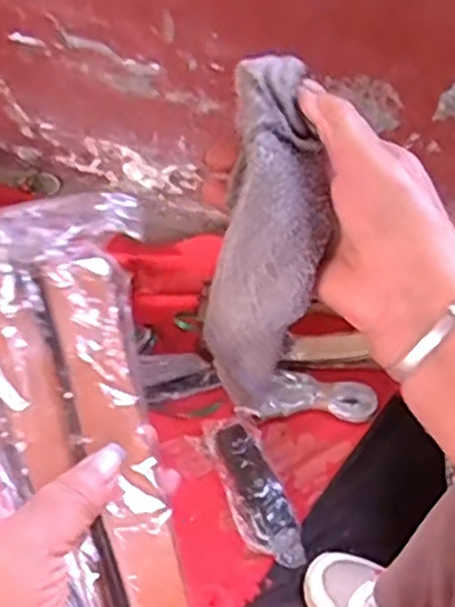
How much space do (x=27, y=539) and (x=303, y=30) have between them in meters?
0.803

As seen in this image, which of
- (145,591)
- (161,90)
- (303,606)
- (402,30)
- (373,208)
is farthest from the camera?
(161,90)

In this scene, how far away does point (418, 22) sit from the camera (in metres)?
0.878

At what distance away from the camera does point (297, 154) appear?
362 mm

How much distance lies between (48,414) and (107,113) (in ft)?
2.923

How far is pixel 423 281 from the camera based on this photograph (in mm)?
321

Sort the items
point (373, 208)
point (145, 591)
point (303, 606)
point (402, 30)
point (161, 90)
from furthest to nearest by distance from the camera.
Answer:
point (161, 90) → point (402, 30) → point (303, 606) → point (373, 208) → point (145, 591)

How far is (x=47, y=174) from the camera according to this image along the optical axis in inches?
48.67

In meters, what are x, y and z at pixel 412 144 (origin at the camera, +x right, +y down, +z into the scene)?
(0.239, -0.204, 0.981)

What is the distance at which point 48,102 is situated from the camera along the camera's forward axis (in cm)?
114.2

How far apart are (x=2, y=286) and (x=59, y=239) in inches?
1.43

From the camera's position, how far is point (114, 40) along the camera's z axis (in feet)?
3.373

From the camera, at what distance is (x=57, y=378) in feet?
1.011

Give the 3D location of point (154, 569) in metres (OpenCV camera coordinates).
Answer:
(-0.030, 0.107, 0.294)

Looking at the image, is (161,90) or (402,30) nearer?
(402,30)

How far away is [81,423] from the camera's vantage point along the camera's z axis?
0.307m

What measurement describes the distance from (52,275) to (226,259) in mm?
80

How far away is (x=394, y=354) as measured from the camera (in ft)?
1.100

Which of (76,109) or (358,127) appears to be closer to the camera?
(358,127)

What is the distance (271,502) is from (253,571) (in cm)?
8.0

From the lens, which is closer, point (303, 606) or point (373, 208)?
point (373, 208)

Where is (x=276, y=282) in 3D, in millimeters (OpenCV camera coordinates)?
(23, -9, 347)
